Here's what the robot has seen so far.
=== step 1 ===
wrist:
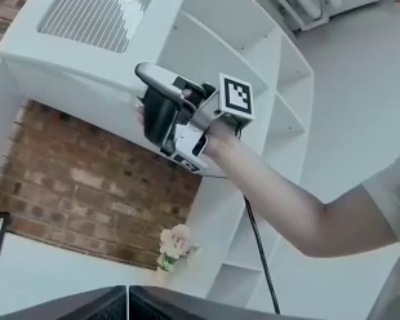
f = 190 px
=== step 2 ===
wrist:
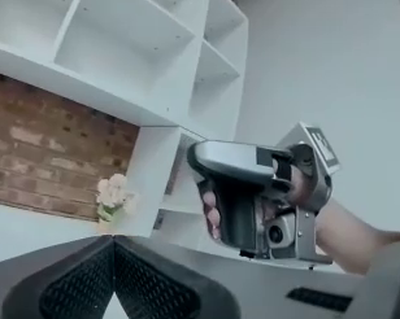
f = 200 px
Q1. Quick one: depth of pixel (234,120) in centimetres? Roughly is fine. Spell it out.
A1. eighty-three centimetres

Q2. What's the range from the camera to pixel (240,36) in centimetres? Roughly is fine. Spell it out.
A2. eighty-nine centimetres

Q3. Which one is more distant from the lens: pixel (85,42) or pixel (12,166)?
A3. pixel (85,42)

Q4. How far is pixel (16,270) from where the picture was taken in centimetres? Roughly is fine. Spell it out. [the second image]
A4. five centimetres

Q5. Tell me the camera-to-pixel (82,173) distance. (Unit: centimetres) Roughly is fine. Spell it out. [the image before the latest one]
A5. fifty-eight centimetres

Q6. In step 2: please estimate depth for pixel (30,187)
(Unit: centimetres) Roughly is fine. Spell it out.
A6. fifty-two centimetres

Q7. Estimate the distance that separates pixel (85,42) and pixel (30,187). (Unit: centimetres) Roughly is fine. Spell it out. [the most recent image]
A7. fifty-nine centimetres

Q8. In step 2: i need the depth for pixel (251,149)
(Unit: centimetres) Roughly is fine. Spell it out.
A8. twenty centimetres

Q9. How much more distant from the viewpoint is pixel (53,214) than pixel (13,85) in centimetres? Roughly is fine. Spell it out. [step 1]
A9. twenty centimetres

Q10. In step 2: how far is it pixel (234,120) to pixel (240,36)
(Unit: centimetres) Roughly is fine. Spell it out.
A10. forty-three centimetres

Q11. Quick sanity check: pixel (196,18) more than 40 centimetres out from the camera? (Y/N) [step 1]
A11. Y

